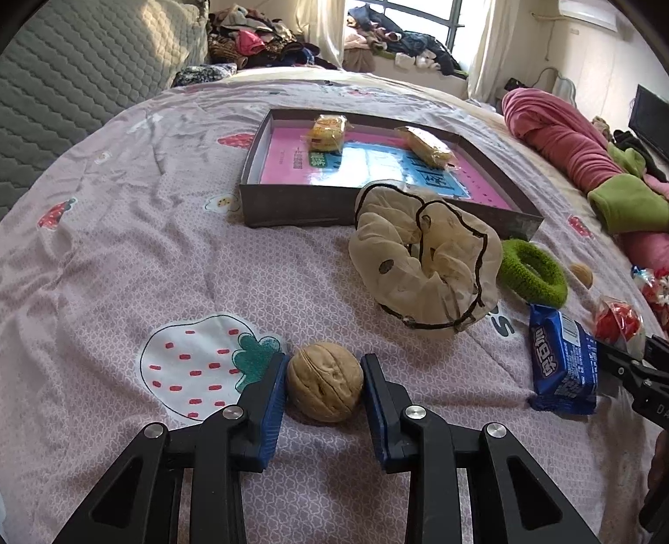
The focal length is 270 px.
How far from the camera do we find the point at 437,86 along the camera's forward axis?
87.38 inches

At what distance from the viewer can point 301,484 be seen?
0.081 m

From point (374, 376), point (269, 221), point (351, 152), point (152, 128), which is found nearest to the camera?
point (374, 376)

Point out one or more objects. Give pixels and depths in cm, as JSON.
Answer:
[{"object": "grey shallow cardboard tray", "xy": [296, 206], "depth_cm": 19.5}, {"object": "tan wrinkled walnut", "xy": [324, 382], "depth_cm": 9.7}, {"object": "lilac strawberry-print bedsheet", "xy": [134, 236], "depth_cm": 16.2}]

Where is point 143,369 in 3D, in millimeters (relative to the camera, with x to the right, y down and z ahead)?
(-93, 46, 101)

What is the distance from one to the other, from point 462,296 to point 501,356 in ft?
0.183

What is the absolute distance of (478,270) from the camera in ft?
0.408

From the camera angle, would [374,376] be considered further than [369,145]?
No

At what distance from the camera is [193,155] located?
10.58 inches

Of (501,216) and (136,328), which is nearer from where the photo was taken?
(136,328)

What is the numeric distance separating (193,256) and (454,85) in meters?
3.174

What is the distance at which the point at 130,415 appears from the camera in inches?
3.25

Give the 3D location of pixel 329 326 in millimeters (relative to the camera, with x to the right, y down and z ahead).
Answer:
(-2, 28, 139)

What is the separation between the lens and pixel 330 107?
43.1 cm

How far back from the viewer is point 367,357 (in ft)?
0.369

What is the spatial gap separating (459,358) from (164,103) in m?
0.725

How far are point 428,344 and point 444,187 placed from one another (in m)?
0.213

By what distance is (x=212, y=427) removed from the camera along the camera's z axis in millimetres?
64
